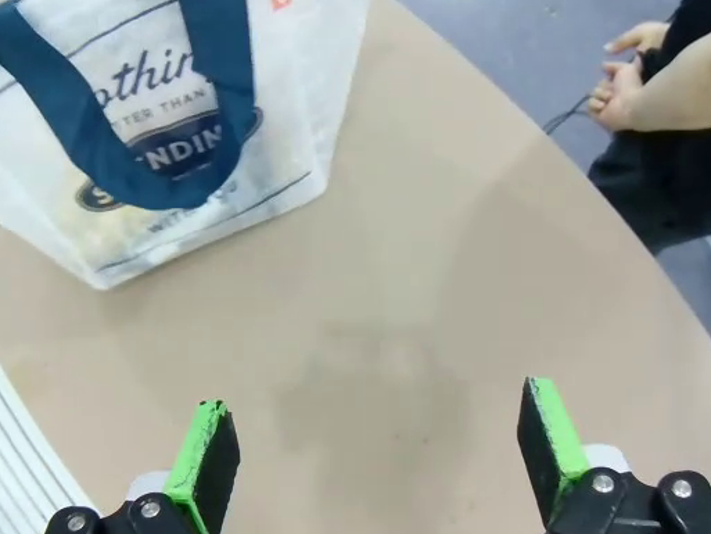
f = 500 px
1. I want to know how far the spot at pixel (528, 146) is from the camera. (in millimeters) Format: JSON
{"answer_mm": 520}
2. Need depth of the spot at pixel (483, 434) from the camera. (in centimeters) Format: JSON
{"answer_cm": 44.4}
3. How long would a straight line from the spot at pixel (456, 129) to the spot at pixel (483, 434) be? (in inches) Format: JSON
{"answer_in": 12.3}
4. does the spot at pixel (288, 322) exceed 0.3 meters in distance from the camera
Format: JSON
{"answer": true}
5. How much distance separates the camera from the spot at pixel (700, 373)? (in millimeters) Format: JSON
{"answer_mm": 467}
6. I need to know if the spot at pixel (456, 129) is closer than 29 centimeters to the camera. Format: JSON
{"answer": false}
